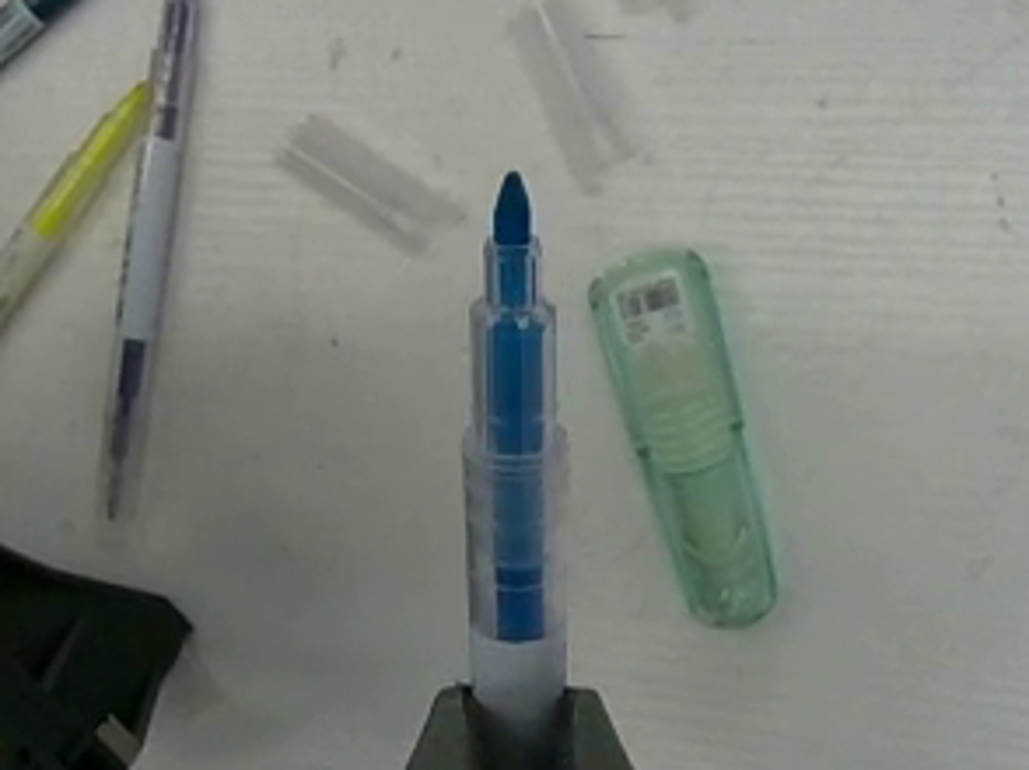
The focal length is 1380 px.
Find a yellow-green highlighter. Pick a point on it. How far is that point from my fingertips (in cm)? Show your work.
Where the fingertips would meet: pixel (529, 688), depth: about 14.9 cm
Yellow-green highlighter: pixel (659, 323), depth: about 30.2 cm
Ahead = object depth - fingertip depth = 30.2 - 14.9 = 15.3 cm
Right of the fingertips: about 2.7 cm
Down from the fingertips: about -6.1 cm
Straight-line distance = sqrt(ahead^2 + right^2 + down^2) = sqrt(15.3^2 + 2.7^2 + (-6.1)^2) = 16.7 cm
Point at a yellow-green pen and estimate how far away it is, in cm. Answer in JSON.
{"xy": [82, 176], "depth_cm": 33.4}
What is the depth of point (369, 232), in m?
0.327
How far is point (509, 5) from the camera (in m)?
0.316
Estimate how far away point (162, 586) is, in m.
0.346
